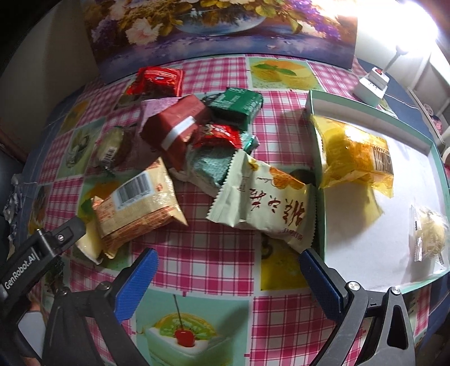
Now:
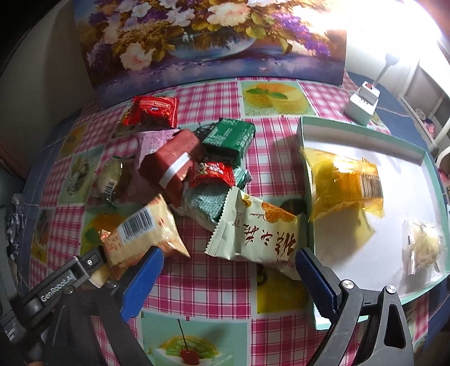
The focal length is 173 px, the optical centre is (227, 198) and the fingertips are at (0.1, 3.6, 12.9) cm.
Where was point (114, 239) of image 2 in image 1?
[108, 207]
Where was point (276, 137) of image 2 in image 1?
[284, 109]
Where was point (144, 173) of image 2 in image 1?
[145, 136]
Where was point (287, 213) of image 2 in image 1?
[296, 180]
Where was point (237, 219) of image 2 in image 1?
[243, 183]
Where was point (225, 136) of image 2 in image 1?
[232, 101]
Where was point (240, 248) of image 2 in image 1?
[246, 214]
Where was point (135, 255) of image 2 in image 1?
[129, 223]
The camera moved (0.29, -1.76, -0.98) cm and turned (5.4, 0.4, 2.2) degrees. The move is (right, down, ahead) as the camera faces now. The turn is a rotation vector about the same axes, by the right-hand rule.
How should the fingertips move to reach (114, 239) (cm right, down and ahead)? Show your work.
In image 1: (108, 207)
Lens distortion: too large to triangulate
Depth by eye: about 13.4 cm
Right of the camera: about -10.6 cm
Down from the camera: about 3.9 cm
Offset = (right, down, depth) - fingertips = (-10.6, 3.9, 13.4) - (0.1, 3.6, 12.9) = (-10.7, 0.3, 0.5) cm
If I closed now, would that point be between the fingertips? no
